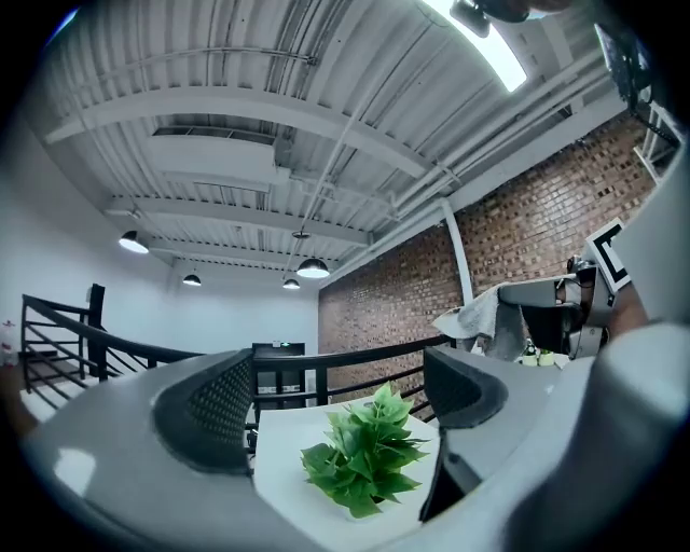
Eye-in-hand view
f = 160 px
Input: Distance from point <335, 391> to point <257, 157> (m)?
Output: 2.10
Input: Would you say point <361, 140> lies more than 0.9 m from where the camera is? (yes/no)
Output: yes
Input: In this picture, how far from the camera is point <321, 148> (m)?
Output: 1.61
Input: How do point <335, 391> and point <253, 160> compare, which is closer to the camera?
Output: point <335, 391>
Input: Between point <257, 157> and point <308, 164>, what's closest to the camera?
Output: point <257, 157>
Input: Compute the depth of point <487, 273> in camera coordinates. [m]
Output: 1.38
